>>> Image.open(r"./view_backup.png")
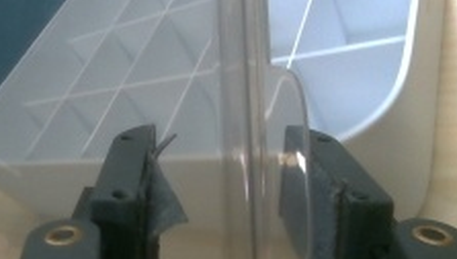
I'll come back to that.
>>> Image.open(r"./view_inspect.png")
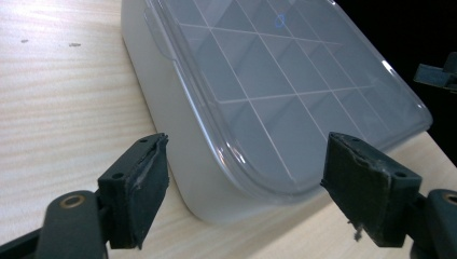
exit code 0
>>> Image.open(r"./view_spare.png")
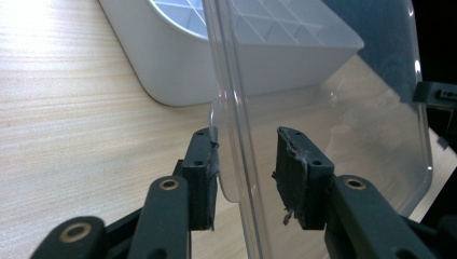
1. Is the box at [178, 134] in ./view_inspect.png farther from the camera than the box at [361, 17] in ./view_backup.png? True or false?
False.
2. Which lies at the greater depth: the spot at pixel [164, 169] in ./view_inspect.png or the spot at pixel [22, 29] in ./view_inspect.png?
The spot at pixel [22, 29] in ./view_inspect.png.
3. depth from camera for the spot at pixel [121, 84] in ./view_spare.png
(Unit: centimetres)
20.0 cm.
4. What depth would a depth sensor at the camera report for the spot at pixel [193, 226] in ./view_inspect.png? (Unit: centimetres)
17.0 cm.
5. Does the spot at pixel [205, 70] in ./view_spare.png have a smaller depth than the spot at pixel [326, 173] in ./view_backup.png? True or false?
False.
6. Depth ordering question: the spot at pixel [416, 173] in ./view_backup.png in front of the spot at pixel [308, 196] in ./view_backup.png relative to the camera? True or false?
False.
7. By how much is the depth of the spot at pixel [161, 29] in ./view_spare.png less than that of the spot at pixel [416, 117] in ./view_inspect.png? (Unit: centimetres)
12.4 cm.
